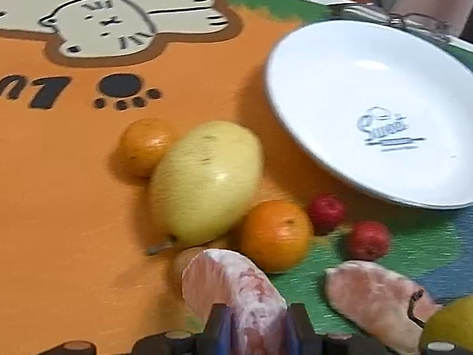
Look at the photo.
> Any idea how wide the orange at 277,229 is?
about 40 mm
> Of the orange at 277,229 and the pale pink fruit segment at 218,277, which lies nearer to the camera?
the pale pink fruit segment
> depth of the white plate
about 379 mm
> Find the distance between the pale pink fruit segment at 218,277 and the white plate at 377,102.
about 263 mm
